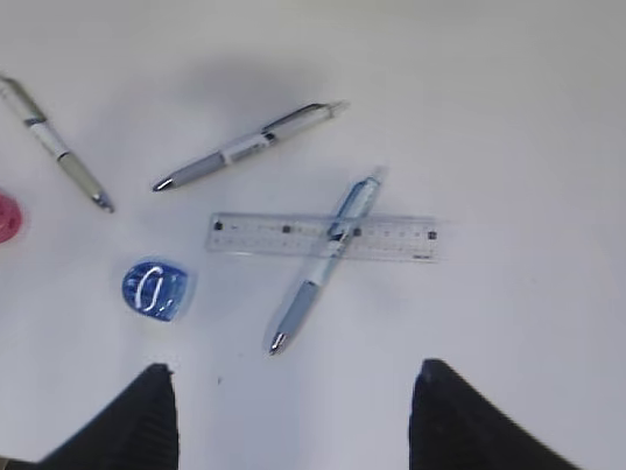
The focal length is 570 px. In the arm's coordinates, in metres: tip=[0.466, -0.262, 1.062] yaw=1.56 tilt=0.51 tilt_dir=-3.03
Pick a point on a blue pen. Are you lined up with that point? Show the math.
Blue pen: pixel (322, 262)
Where the gripper would land: (308, 325)
Error right in the picture: about 0.011 m
Error up in the picture: about 0.042 m
Picture right, in the arm's axes = (cos(yaw), sin(yaw)) = (cos(1.56), sin(1.56)) = (0.011, 1.000)
Picture up, in the arm's axes = (-sin(yaw), cos(yaw)) = (-1.000, 0.011)
Move = error right * picture right + error up * picture up = 0.011 * (0.011, 1.000) + 0.042 * (-1.000, 0.011) = (-0.042, 0.011) m
New position = tip + move = (0.466, -0.262) + (-0.042, 0.011) = (0.424, -0.251) m
Distance to move = sqrt((-0.042)^2 + 0.011^2) = 0.043 m
Lined up (within 0.02 m)? 0.043 >= 0.02, so no
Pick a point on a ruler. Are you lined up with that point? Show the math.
Ruler: pixel (324, 238)
Where the gripper would land: (308, 325)
Error right in the picture: about 0.012 m
Error up in the picture: about 0.060 m
Picture right, in the arm's axes = (cos(yaw), sin(yaw)) = (cos(1.56), sin(1.56)) = (0.011, 1.000)
Picture up, in the arm's axes = (-sin(yaw), cos(yaw)) = (-1.000, 0.011)
Move = error right * picture right + error up * picture up = 0.012 * (0.011, 1.000) + 0.060 * (-1.000, 0.011) = (-0.060, 0.013) m
New position = tip + move = (0.466, -0.262) + (-0.060, 0.013) = (0.406, -0.249) m
Distance to move = sqrt((-0.060)^2 + 0.013^2) = 0.061 m
Lined up (within 0.02 m)? 0.061 >= 0.02, so no
